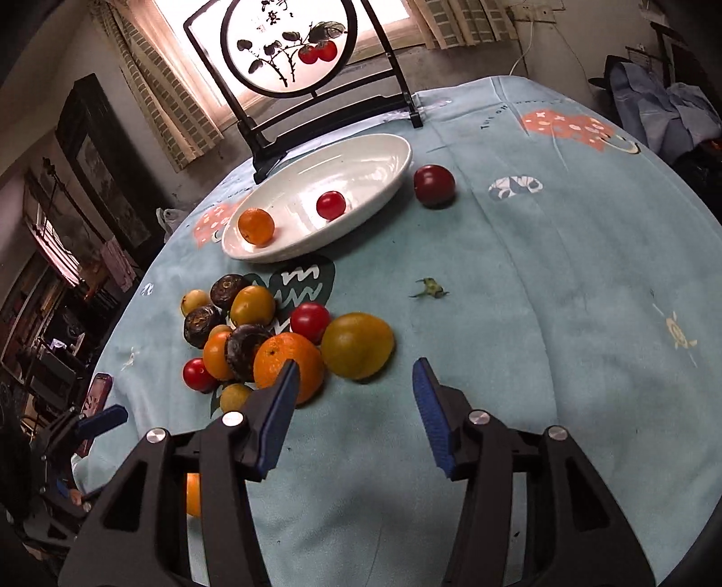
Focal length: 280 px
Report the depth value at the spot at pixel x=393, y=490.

approx. 4.3 in

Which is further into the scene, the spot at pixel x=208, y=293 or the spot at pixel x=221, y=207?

the spot at pixel x=221, y=207

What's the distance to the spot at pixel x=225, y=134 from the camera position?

approx. 43.0 in

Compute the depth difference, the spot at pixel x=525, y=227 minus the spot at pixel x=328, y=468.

approx. 1.7 in

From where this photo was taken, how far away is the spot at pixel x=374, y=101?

approx. 17.5 in

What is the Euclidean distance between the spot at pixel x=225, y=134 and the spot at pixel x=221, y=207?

approx. 36.7 in

